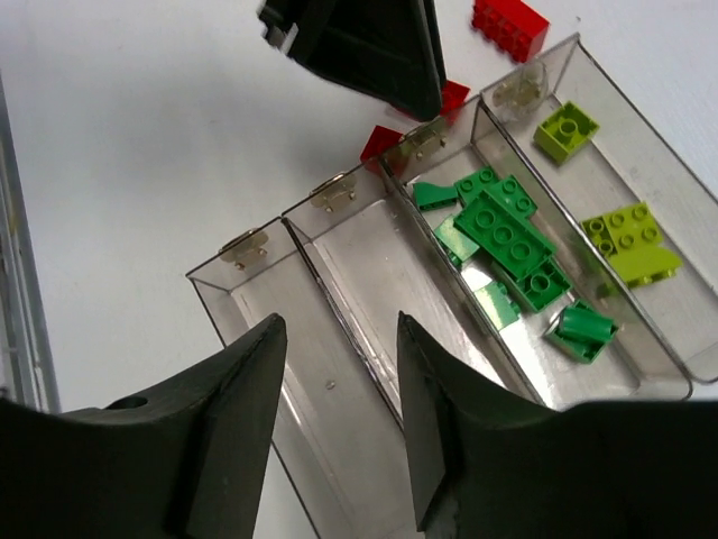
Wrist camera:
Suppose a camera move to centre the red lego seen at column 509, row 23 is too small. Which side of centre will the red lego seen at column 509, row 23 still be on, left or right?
right
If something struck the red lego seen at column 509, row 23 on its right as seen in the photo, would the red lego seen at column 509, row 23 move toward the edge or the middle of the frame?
the middle
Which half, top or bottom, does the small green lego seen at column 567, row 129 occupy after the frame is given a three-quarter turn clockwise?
top
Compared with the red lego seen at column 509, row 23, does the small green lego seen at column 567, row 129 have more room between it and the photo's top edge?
yes
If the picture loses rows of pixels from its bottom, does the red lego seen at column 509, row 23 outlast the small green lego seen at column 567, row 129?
yes
